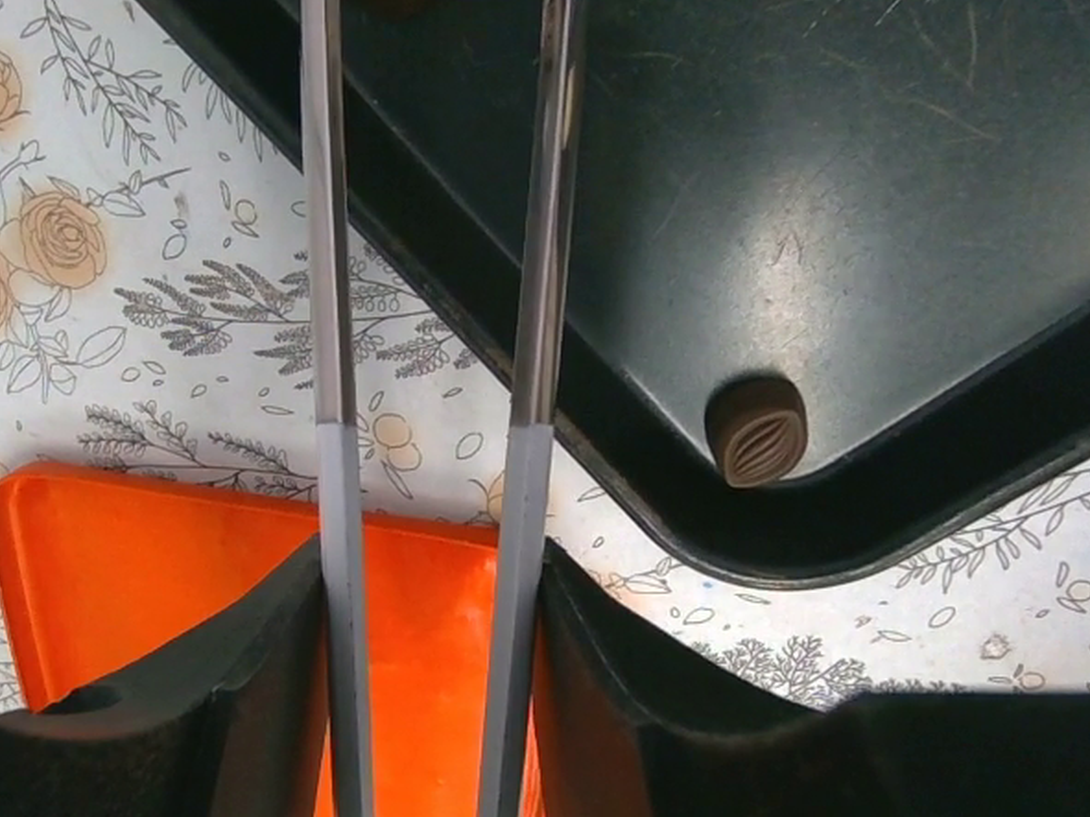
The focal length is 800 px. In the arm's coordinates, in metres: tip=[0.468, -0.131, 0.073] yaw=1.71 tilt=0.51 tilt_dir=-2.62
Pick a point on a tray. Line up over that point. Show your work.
Tray: at (900, 179)
Where the gripper would land: (489, 420)
Offset right in the picture ~ 0.086 m
Offset up in the picture ~ 0.063 m
Picture right, in the arm's axes = (cos(yaw), sin(yaw)) = (cos(1.71), sin(1.71)) = (-0.139, 0.990)
Picture up, in the arm's axes = (-sin(yaw), cos(yaw)) = (-0.990, -0.139)
Move = offset right * picture right + offset up * picture up = 0.086 * (-0.139, 0.990) + 0.063 * (-0.990, -0.139) = (-0.074, 0.076) m
New position = tip + move = (0.468, -0.131) + (-0.074, 0.076) = (0.394, -0.055) m
Distance to move = sqrt((-0.074)**2 + 0.076**2) = 0.106 m
Lined up before the move (within 0.02 m)? 0.106 >= 0.02, so no
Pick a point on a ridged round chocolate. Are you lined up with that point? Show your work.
Ridged round chocolate: at (755, 423)
Where the gripper would land: (489, 420)
Offset right in the picture ~ 0.063 m
Offset up in the picture ~ 0.011 m
Picture right, in the arm's axes = (cos(yaw), sin(yaw)) = (cos(1.71), sin(1.71)) = (-0.139, 0.990)
Picture up, in the arm's axes = (-sin(yaw), cos(yaw)) = (-0.990, -0.139)
Move = offset right * picture right + offset up * picture up = 0.063 * (-0.139, 0.990) + 0.011 * (-0.990, -0.139) = (-0.020, 0.061) m
New position = tip + move = (0.468, -0.131) + (-0.020, 0.061) = (0.448, -0.070) m
Distance to move = sqrt((-0.020)**2 + 0.061**2) = 0.064 m
Lined up (within 0.02 m)? 0.064 >= 0.02, so no
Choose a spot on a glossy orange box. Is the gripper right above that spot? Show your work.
Glossy orange box: at (130, 556)
Where the gripper would land: (489, 420)
Offset right in the picture ~ -0.115 m
Offset up in the picture ~ -0.056 m
Picture right, in the arm's axes = (cos(yaw), sin(yaw)) = (cos(1.71), sin(1.71)) = (-0.139, 0.990)
Picture up, in the arm's axes = (-sin(yaw), cos(yaw)) = (-0.990, -0.139)
Move = offset right * picture right + offset up * picture up = -0.115 * (-0.139, 0.990) + (-0.056) * (-0.990, -0.139) = (0.071, -0.106) m
New position = tip + move = (0.468, -0.131) + (0.071, -0.106) = (0.539, -0.237) m
Distance to move = sqrt(0.071**2 + (-0.106)**2) = 0.128 m
Lined up (within 0.02 m)? 0.128 >= 0.02, so no
